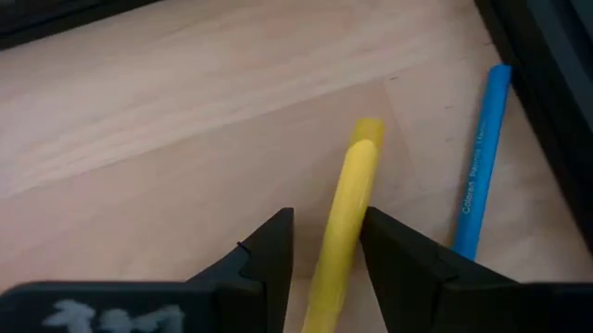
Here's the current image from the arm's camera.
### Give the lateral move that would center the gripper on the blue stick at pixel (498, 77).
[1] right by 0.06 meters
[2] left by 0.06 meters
[1] right by 0.06 meters

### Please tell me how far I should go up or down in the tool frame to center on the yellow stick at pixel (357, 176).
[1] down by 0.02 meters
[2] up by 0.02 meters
[2] up by 0.02 meters

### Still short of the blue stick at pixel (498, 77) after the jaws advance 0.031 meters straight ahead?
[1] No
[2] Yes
[1] No

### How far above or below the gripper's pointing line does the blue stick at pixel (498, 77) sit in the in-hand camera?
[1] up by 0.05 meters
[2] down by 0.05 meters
[1] up by 0.05 meters

